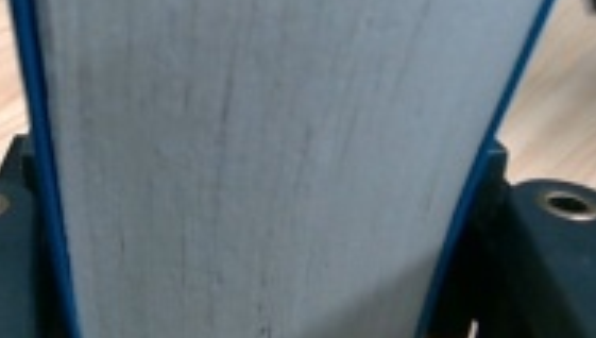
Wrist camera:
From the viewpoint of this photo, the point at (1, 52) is 14 inches away.
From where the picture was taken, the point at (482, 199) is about 3 inches away.
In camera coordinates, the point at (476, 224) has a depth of 3 inches.
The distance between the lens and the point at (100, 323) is 3 inches.
